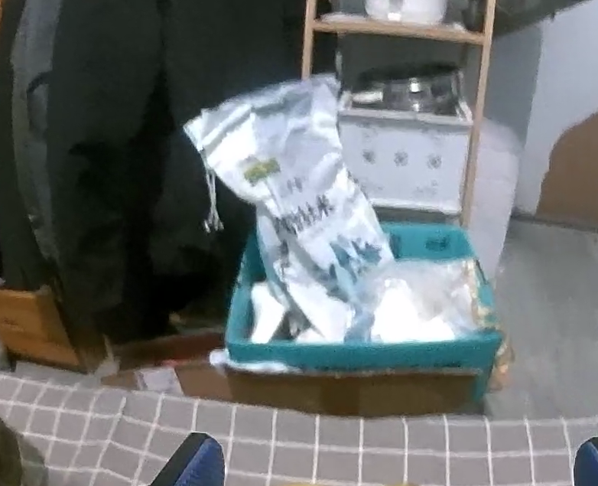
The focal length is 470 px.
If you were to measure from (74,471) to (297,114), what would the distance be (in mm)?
510

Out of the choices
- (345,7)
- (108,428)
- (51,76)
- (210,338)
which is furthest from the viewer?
(345,7)

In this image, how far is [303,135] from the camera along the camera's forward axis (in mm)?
649

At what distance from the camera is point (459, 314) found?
57.1cm

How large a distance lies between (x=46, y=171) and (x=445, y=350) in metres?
0.619

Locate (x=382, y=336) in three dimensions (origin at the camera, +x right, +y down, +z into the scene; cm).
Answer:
(10.4, 11.7, 57.8)

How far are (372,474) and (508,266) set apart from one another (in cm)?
112.6

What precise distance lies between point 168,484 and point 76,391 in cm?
44.7

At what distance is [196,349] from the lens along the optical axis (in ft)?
2.849

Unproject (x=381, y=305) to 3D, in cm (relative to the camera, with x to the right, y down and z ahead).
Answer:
(10.7, 8.1, 60.4)

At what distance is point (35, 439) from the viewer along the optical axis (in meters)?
0.419

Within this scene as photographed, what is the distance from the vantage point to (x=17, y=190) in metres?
0.675

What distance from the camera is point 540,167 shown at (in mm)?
1495

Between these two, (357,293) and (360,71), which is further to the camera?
(360,71)

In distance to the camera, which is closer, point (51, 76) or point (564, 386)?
point (51, 76)

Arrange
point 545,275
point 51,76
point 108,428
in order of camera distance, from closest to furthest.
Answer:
point 108,428 → point 51,76 → point 545,275

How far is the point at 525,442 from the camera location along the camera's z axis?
37.3cm

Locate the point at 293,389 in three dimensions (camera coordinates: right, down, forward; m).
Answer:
(-0.011, 0.187, 0.592)

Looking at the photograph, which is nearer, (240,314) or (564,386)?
(240,314)

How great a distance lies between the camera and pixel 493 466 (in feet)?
1.191

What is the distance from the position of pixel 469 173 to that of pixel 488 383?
0.351 meters

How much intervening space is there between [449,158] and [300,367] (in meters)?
0.415

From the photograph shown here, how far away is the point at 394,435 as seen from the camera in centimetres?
39.0
